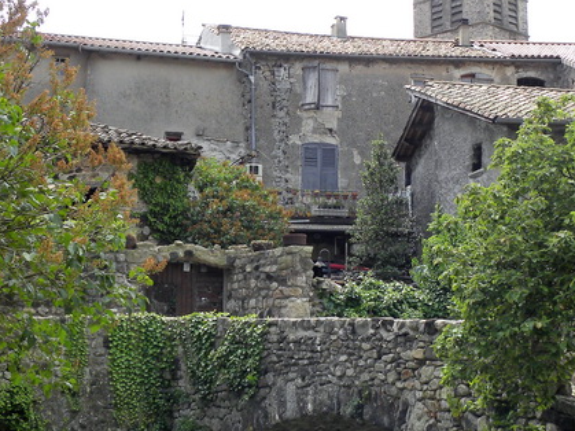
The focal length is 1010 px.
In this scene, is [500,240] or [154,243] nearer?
[500,240]

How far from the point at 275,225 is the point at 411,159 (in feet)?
26.4

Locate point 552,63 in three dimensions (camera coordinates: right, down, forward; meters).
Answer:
(9.32, -5.34, 35.06)

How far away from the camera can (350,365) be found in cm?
1351

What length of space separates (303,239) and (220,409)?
7.34 metres

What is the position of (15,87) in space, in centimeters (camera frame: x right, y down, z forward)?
(-349, -166, 1316)

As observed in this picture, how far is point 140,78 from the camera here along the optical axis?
3181cm

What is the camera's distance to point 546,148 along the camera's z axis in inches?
394

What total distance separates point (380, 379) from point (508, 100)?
12.4 metres

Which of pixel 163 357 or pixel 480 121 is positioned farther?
pixel 480 121

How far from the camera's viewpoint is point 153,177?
22370 mm

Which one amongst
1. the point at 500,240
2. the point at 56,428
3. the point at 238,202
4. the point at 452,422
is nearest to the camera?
the point at 500,240

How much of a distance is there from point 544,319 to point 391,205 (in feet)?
62.0

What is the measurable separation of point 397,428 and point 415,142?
57.1 ft

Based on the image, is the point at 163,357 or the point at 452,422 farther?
the point at 163,357

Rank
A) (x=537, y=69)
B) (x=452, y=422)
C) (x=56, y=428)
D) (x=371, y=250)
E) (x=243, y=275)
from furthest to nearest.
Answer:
(x=537, y=69), (x=371, y=250), (x=243, y=275), (x=56, y=428), (x=452, y=422)

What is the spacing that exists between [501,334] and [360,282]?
38.9 ft

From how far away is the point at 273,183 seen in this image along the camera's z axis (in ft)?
110

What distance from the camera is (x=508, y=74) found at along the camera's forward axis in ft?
115

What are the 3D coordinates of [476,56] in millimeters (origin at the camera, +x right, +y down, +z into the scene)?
(6566, -5497, 34656)

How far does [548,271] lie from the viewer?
9.45 m

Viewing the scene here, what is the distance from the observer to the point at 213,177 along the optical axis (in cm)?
2414

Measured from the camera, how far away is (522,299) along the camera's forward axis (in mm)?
9347
